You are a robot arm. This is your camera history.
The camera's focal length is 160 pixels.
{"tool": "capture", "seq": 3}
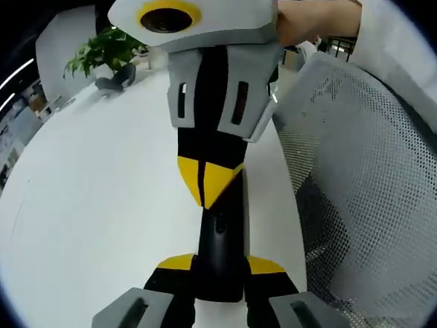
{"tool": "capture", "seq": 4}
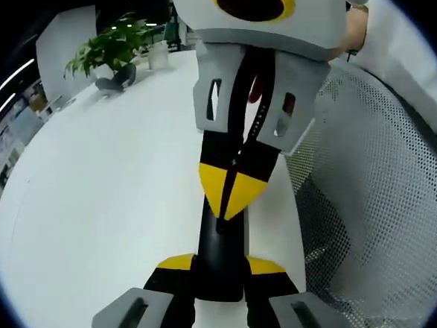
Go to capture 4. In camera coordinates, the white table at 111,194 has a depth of 165 mm.
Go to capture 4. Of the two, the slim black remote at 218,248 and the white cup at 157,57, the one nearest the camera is the slim black remote.
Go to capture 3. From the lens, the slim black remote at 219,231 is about 131 mm away.
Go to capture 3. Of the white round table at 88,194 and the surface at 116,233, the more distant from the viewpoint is the white round table at 88,194.
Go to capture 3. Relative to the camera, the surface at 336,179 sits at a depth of 184 mm.
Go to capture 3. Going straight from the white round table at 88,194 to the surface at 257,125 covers 228 mm.
